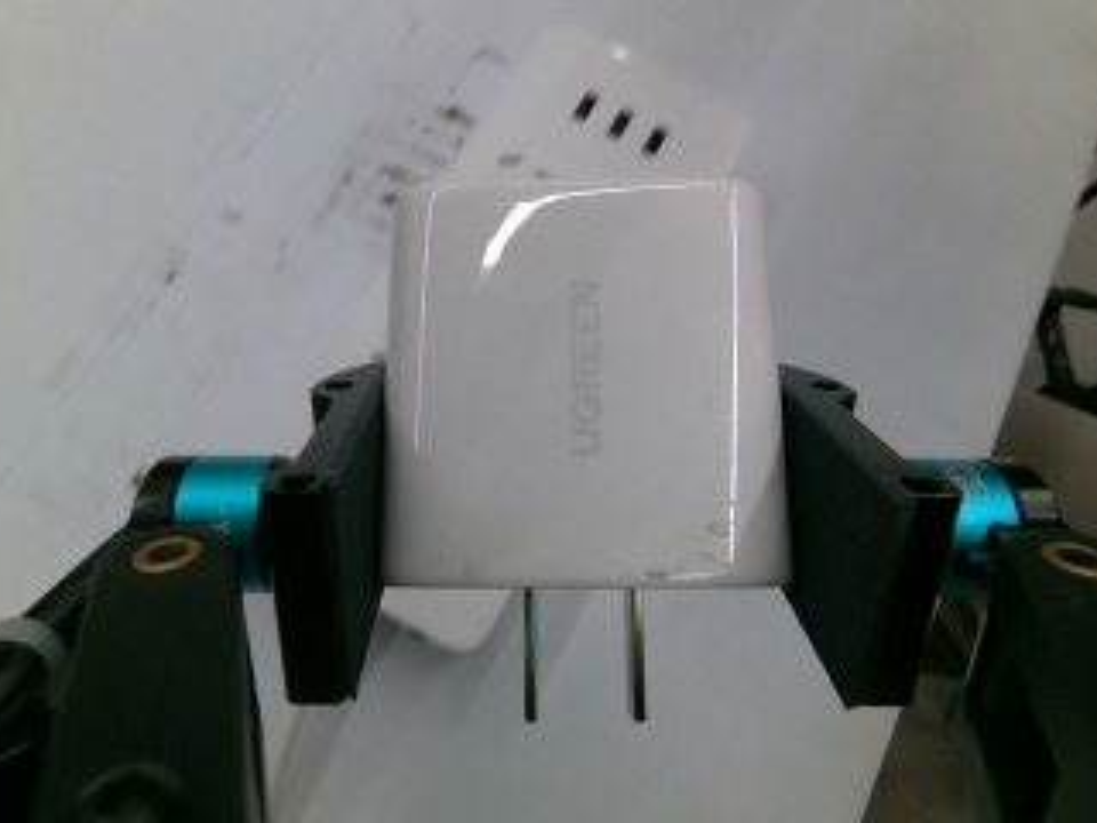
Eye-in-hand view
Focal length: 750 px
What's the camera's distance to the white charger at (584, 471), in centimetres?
Approx. 9.4 centimetres

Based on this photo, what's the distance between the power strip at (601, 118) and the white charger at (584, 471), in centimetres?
Approx. 20.6 centimetres

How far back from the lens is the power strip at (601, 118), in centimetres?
Approx. 26.5 centimetres

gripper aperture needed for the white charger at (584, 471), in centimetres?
Approx. 5.1 centimetres

